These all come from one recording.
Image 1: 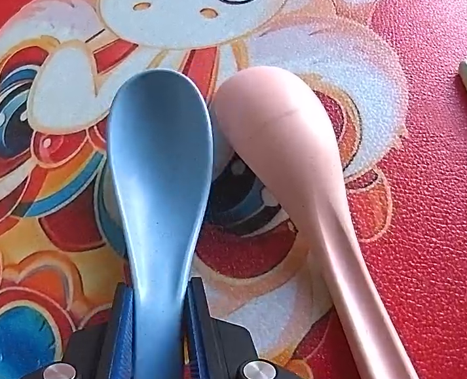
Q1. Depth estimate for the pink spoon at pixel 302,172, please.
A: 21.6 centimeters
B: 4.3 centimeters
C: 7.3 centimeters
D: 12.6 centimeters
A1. D

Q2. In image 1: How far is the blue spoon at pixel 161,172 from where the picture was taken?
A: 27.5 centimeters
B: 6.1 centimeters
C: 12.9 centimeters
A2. C

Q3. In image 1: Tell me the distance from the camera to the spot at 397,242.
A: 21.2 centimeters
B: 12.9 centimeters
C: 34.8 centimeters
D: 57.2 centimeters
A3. B

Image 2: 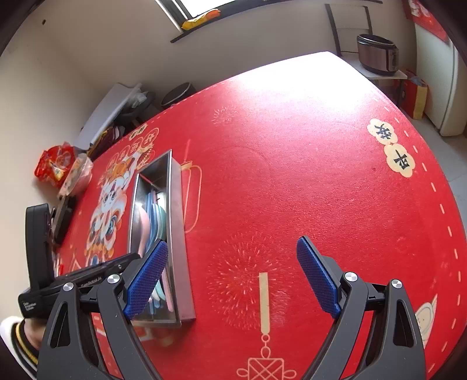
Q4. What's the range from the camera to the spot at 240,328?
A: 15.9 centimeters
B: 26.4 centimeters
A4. A

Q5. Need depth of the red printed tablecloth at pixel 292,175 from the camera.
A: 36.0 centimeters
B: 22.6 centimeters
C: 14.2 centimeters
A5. B

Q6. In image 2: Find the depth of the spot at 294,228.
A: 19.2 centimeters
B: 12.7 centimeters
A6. A

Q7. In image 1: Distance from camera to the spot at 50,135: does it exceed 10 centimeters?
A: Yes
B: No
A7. A

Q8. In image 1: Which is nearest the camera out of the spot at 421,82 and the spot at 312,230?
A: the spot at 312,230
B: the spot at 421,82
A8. A

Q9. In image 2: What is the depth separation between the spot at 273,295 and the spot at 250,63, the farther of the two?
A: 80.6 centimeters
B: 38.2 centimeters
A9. A

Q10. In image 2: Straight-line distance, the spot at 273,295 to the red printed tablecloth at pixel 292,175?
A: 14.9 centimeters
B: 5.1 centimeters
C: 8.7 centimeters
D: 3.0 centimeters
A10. A

